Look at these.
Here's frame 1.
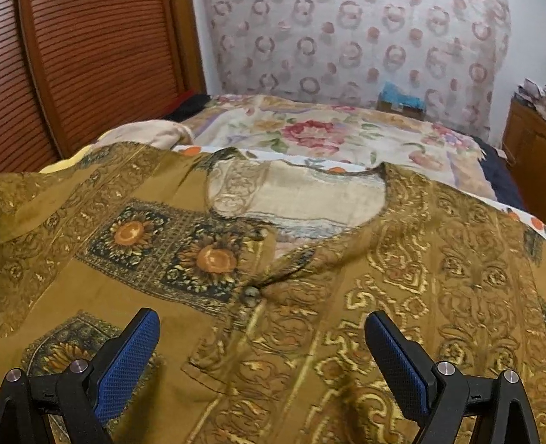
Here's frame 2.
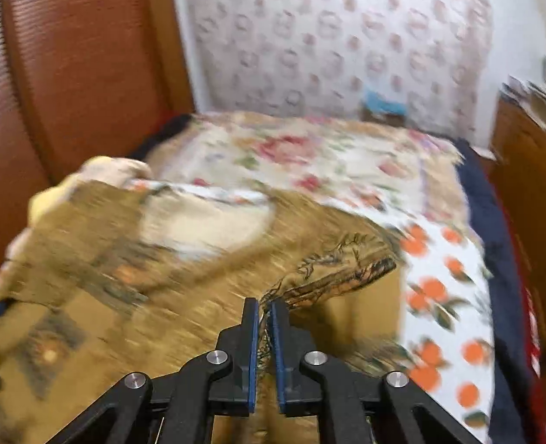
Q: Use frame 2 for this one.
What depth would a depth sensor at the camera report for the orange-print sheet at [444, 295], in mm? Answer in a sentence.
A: Its depth is about 201 mm.
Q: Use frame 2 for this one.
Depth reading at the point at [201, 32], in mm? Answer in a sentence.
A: The depth is 1742 mm.
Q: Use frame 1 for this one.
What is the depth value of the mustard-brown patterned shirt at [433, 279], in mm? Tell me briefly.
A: Looks like 163 mm.
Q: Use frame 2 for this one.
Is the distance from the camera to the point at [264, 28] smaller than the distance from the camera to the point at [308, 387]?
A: no
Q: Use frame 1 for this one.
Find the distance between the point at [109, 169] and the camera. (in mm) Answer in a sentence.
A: It's about 271 mm away.
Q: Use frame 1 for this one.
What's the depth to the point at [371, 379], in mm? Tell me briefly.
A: 120 mm or so.
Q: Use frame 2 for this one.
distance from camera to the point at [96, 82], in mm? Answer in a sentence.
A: The point at [96, 82] sits about 812 mm away.
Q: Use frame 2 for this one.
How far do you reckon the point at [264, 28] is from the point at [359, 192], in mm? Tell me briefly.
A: ~1635 mm
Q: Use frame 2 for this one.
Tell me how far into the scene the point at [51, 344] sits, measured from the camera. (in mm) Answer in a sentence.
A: It's roughly 186 mm from the lens.
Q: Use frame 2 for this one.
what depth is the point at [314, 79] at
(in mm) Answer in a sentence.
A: The camera is 1781 mm from the point at [314, 79].
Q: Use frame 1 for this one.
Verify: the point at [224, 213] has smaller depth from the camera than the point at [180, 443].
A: no
